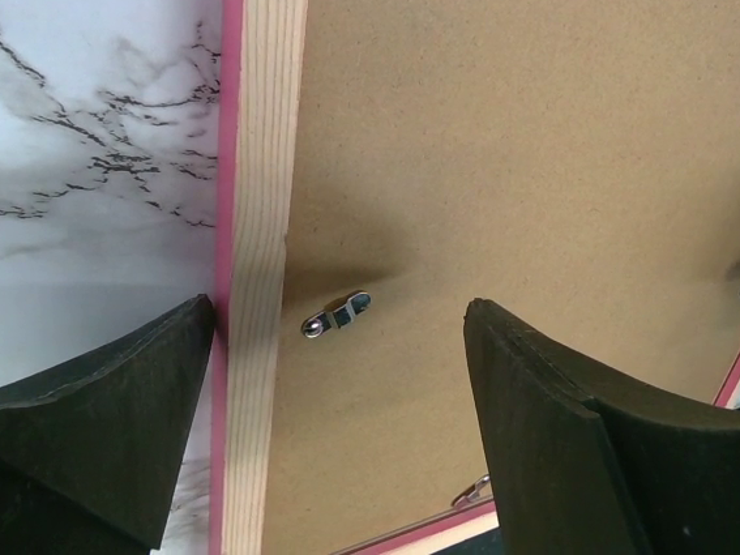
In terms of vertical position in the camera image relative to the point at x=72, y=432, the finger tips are further up.
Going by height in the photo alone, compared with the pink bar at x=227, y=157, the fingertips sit lower.
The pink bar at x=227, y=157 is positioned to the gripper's left.
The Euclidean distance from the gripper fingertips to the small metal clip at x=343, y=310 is 0.02 m.
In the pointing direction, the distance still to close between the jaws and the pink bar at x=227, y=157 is 0.02 m.
